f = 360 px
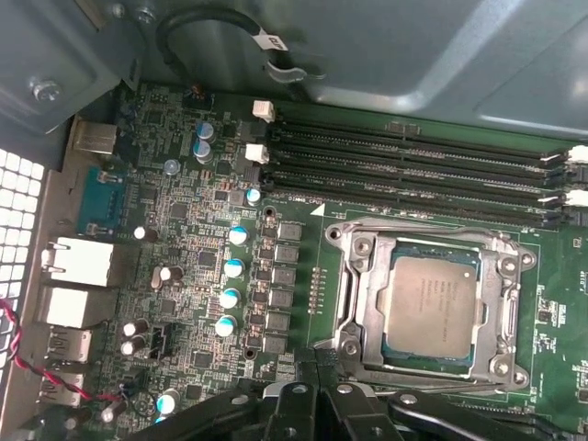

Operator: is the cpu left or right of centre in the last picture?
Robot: right
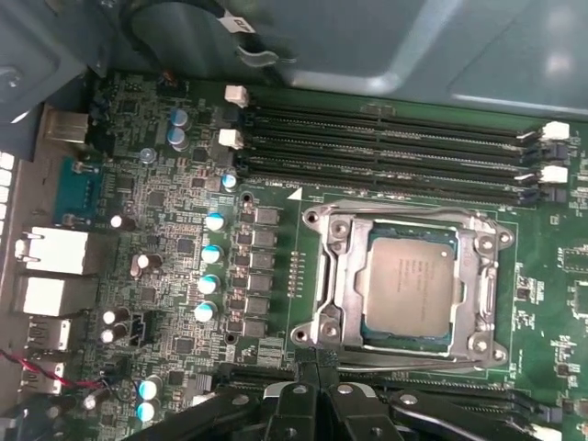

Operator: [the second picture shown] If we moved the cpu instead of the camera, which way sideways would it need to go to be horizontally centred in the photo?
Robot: left
